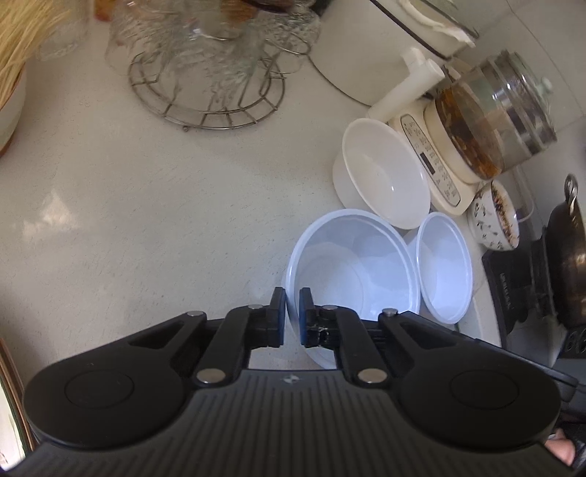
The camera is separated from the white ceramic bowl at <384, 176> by 30.1 cm.
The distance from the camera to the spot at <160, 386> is 5.1 cm.
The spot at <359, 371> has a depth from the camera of 6.1 cm.
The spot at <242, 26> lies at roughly 14.2 cm from the camera.
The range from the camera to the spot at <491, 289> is 38.0 cm.
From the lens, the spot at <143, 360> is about 5.9 cm away.
